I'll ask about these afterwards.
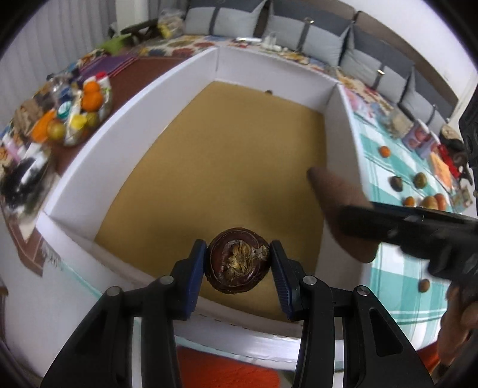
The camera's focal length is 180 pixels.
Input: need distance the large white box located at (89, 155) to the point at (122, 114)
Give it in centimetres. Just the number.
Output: 6.7
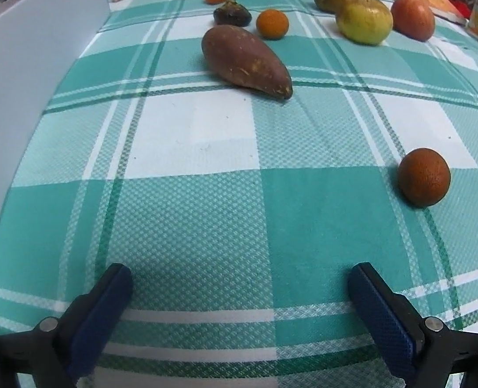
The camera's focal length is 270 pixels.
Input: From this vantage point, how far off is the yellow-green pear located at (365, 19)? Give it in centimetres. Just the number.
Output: 20.7
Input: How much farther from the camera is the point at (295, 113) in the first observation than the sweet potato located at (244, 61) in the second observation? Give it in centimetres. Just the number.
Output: 20.2
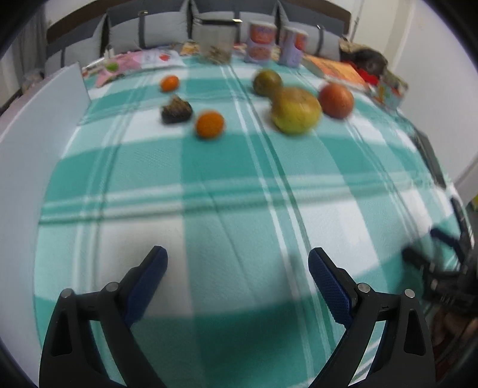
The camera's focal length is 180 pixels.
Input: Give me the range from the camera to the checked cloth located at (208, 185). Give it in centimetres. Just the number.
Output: 15.8
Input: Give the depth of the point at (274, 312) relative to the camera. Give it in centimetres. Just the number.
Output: 10.7
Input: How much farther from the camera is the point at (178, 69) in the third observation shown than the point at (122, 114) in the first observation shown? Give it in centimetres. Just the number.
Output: 13.9
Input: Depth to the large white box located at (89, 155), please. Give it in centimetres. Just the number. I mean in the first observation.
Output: 14.9
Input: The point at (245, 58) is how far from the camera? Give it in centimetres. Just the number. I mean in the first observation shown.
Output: 33.8
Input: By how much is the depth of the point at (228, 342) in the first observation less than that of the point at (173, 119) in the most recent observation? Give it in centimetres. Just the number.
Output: 10.5
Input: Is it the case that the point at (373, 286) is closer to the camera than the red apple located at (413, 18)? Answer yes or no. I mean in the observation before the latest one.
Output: yes
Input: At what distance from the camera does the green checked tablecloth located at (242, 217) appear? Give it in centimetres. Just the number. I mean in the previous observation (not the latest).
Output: 12.8
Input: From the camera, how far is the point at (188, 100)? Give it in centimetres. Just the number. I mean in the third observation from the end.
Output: 32.9
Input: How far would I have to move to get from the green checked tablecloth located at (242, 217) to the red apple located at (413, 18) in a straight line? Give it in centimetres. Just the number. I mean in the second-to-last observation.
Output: 34.4
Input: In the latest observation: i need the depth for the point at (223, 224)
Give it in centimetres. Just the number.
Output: 14.0
